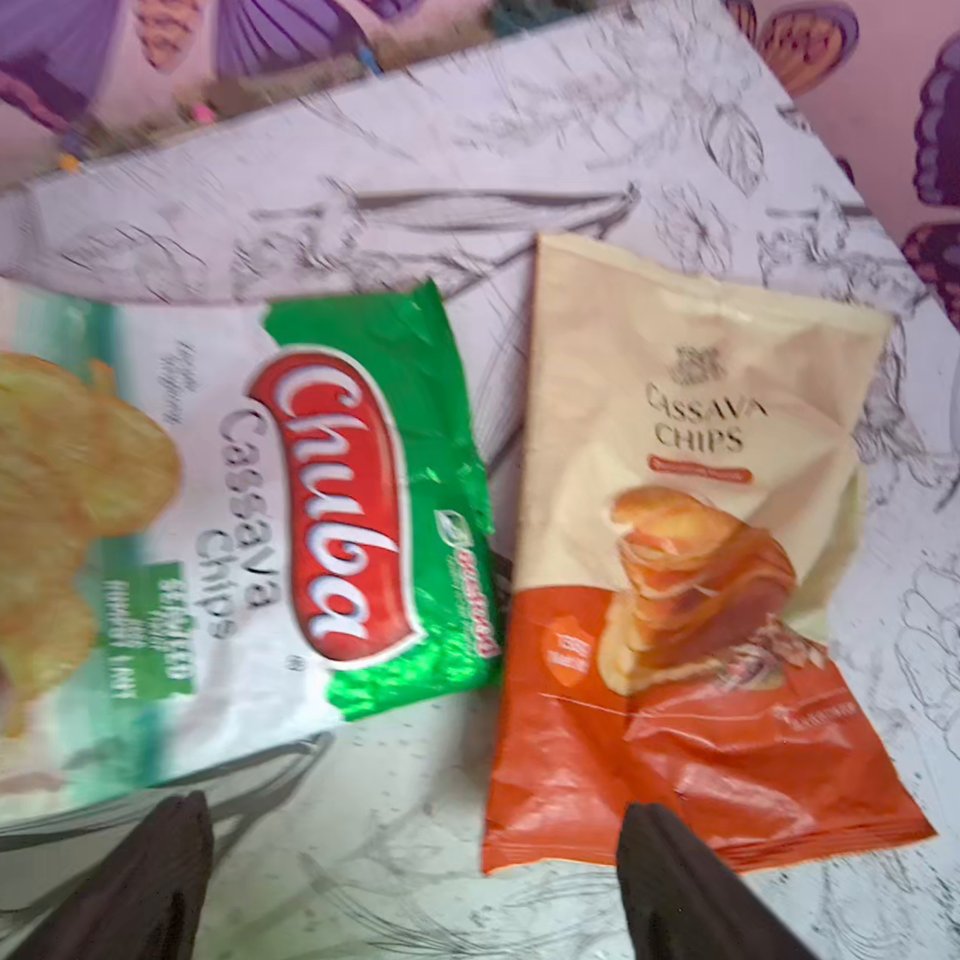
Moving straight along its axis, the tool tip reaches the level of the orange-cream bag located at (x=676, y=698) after 12.3 centimeters.
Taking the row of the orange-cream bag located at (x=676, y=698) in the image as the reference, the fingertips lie below it.
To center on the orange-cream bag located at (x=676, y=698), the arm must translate right.
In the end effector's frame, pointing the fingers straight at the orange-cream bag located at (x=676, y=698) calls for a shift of 11.1 centimeters to the right and 9.3 centimeters down.
